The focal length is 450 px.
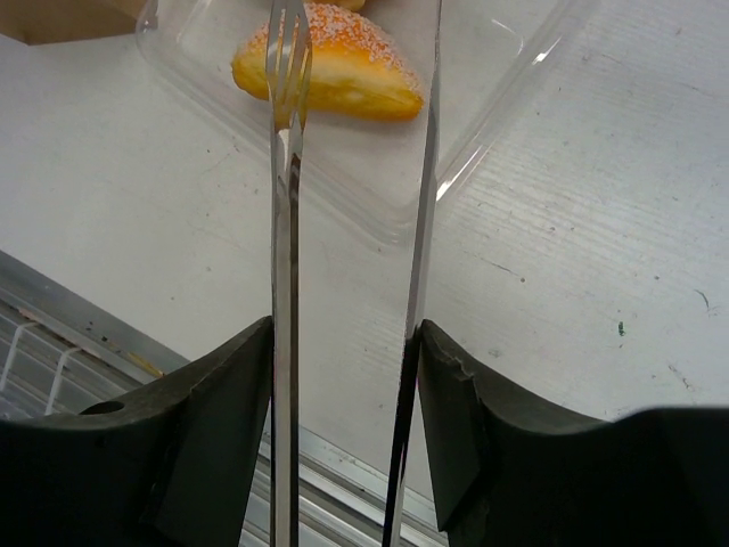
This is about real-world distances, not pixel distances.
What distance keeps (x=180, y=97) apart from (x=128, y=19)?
59 millimetres

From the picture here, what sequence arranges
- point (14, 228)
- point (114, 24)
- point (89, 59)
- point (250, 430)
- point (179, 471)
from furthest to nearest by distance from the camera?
point (14, 228)
point (89, 59)
point (114, 24)
point (250, 430)
point (179, 471)

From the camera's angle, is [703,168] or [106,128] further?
[106,128]

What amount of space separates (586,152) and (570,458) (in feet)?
0.831

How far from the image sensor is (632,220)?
252 mm

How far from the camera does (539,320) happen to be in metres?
0.268

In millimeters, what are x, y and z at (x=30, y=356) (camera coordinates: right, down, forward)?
(-281, 64, 371)

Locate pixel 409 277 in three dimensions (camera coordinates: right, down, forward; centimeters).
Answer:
(2.8, -0.2, 28.6)

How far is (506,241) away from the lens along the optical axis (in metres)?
0.270

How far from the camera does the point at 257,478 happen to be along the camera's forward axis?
1.047 feet

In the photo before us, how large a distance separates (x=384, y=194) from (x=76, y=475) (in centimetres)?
25.2

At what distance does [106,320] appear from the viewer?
0.349 metres

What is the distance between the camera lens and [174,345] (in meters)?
0.332

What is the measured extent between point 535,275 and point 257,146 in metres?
0.201

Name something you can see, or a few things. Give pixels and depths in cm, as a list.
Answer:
- sugared bun [342,74]: 23.1 cm

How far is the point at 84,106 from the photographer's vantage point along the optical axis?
13.35 inches

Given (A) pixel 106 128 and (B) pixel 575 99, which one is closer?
(B) pixel 575 99

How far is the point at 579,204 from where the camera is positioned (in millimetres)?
258
